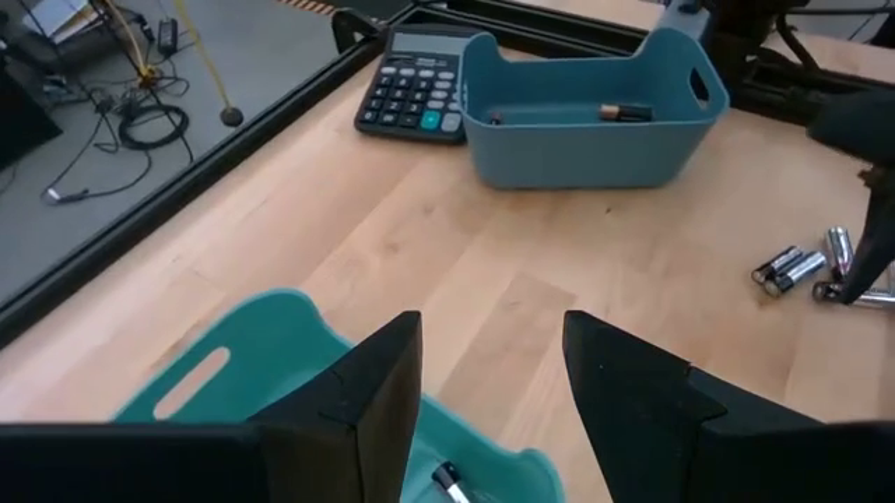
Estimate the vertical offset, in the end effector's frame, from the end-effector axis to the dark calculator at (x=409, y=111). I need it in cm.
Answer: The gripper should go 3.7 centimeters up.
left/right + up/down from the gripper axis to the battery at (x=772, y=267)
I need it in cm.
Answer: The gripper should go 22.3 centimeters to the right and 6.4 centimeters down.
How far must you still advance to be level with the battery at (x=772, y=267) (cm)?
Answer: 20.8 centimeters.
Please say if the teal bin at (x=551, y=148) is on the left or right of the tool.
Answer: The teal bin at (x=551, y=148)? right.
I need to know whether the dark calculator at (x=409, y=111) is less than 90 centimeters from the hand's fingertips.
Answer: Yes.
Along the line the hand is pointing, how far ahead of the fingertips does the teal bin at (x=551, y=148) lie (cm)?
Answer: The teal bin at (x=551, y=148) is 26.5 centimeters ahead.
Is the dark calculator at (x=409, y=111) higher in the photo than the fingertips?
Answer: Yes.
